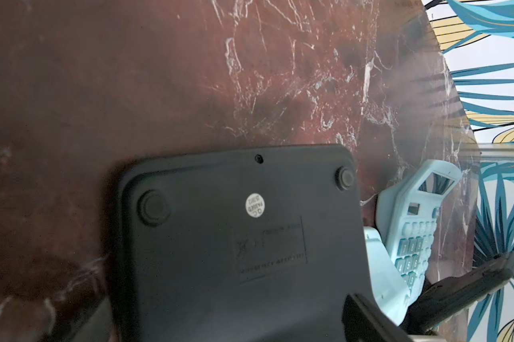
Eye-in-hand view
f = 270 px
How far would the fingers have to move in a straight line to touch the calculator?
21.3 cm

